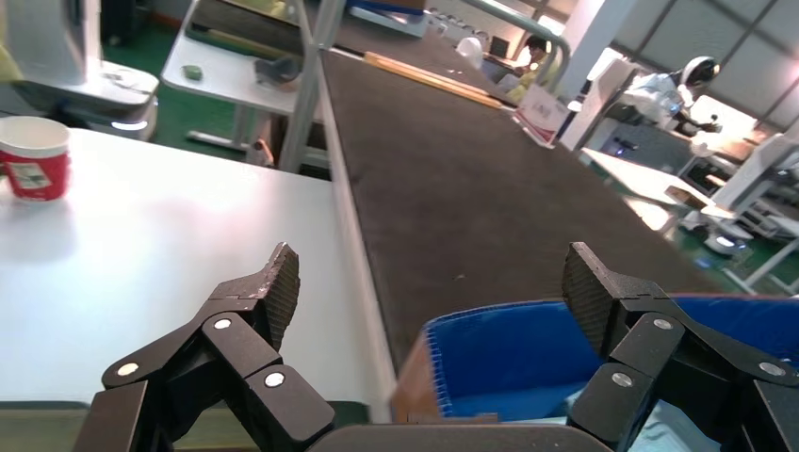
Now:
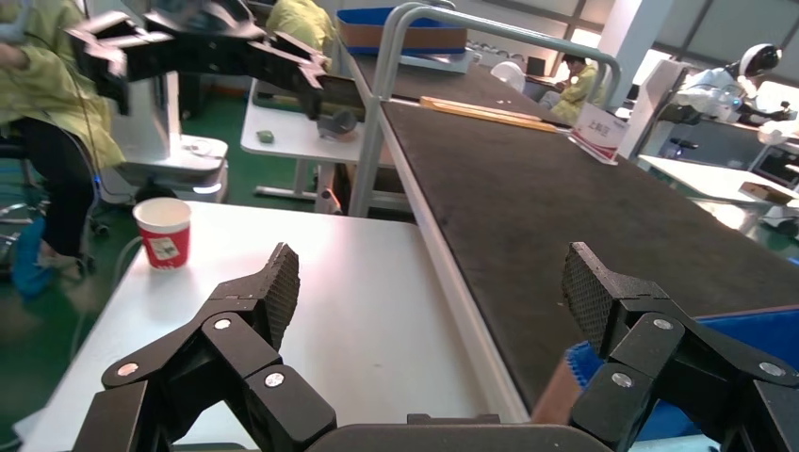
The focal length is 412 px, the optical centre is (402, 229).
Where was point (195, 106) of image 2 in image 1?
[126, 32]
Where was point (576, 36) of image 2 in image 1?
[541, 22]
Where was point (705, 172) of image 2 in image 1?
[638, 172]
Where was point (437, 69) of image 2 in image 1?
[392, 28]
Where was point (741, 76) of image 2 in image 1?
[682, 85]
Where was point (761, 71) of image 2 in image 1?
[700, 82]
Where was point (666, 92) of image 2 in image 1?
[615, 90]
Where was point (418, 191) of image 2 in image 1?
[338, 146]
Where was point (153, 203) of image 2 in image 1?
[17, 121]
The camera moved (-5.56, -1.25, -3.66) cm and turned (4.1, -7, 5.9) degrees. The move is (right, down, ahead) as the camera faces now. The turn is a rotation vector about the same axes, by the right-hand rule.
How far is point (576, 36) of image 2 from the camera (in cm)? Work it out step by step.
Match in image 1: (541, 22)
Lens distortion: small
Corrected for the turn = (541, 22) rotated by (-4.1, 7, -5.9) degrees = (572, 33)
Shift in x = 572 − 576 = -4 px, too small to triangulate
Depth ≈ 444.6 cm
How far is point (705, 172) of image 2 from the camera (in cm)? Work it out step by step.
Match in image 1: (638, 172)
Lens distortion: small
Corrected for the turn = (638, 172) rotated by (-4.1, 7, -5.9) degrees = (701, 170)
Shift in x = 701 − 705 = -4 px, too small to triangulate
Depth ≈ 258.9 cm
